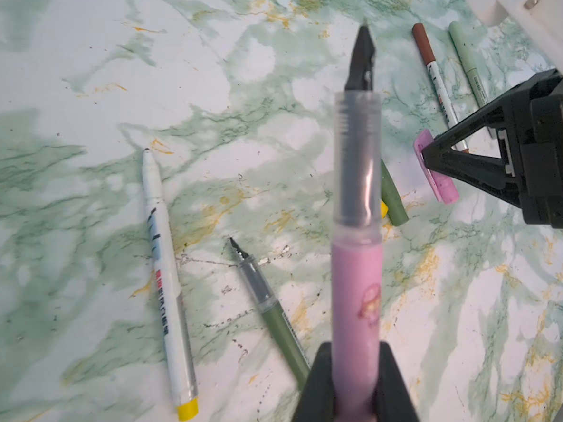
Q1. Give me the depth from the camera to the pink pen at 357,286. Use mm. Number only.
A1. 68

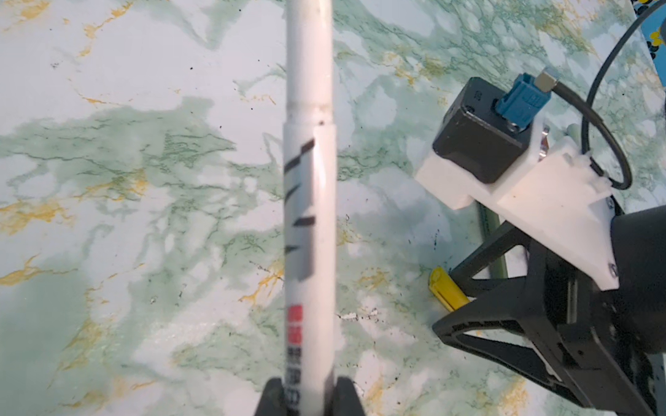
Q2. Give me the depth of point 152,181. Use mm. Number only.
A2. 191

